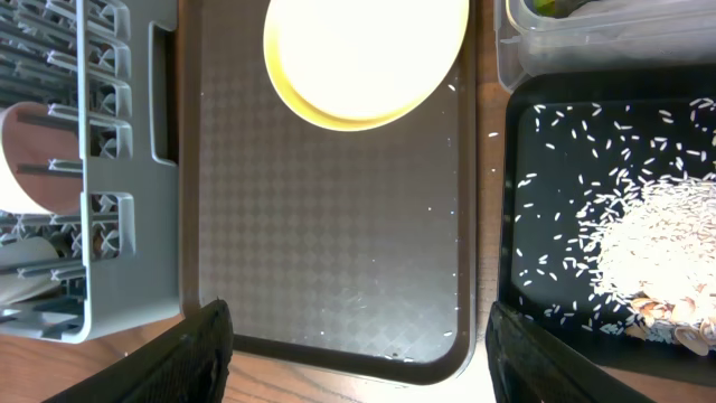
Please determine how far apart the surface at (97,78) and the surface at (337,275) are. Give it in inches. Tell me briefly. Taking depth into account, the surface at (97,78) and the surface at (337,275) are 11.4 inches apart.
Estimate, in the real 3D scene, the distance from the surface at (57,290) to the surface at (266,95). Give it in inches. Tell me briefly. A string stretched from the surface at (57,290) to the surface at (266,95) would measure 14.5 inches.
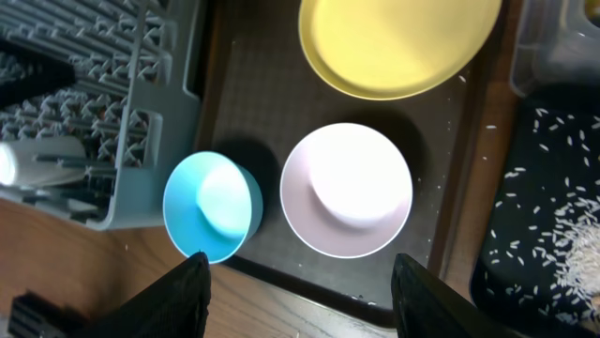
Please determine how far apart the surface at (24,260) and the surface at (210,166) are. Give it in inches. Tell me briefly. Taking depth into account, the surface at (24,260) and the surface at (210,166) are 17.8 inches apart.
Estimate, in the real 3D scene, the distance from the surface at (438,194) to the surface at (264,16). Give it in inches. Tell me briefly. A string stretched from the surface at (438,194) to the surface at (264,16) would measure 11.1 inches.
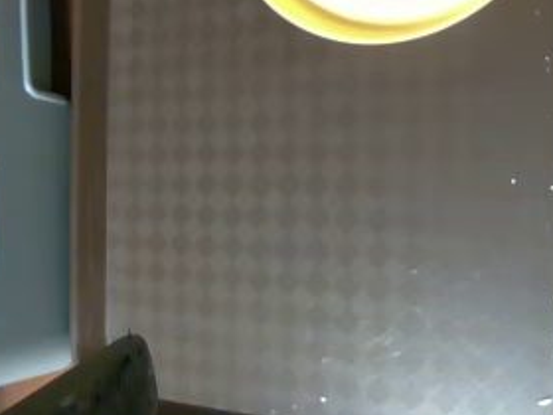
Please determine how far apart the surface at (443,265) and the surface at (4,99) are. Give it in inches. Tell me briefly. Taking depth into account, the surface at (443,265) and the surface at (4,99) are 10.4 inches apart.
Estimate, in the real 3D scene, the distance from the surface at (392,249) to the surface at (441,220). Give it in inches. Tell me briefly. A string stretched from the surface at (392,249) to the surface at (441,220) would measure 1.2 inches.
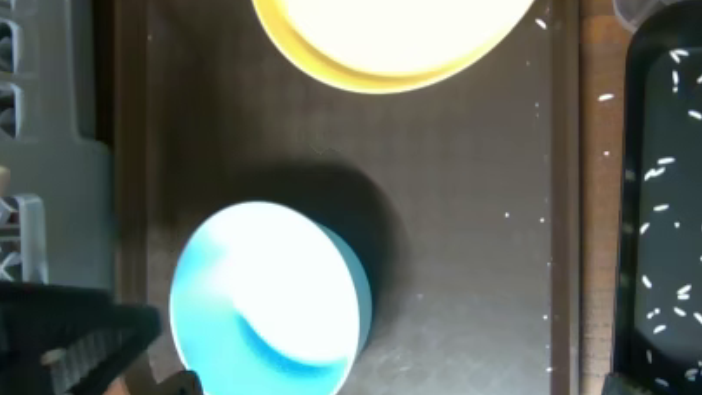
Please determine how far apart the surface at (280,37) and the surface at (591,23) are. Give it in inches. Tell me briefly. Taking depth into account, the surface at (280,37) and the surface at (591,23) are 6.9 inches apart.
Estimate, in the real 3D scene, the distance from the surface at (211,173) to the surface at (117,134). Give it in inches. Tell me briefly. A string stretched from the surface at (211,173) to the surface at (117,134) would measure 3.3 inches.
